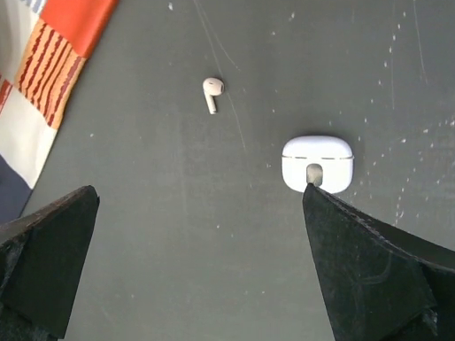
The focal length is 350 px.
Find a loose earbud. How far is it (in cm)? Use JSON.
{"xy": [212, 94], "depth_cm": 30.6}
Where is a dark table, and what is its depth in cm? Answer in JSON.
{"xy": [146, 197], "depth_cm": 36.1}
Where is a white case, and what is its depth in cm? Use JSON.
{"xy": [317, 159], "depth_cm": 26.4}
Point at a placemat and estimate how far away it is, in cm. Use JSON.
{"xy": [58, 27], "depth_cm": 36.7}
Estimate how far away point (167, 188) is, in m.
0.349
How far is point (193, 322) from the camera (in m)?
0.360
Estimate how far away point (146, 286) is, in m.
0.378
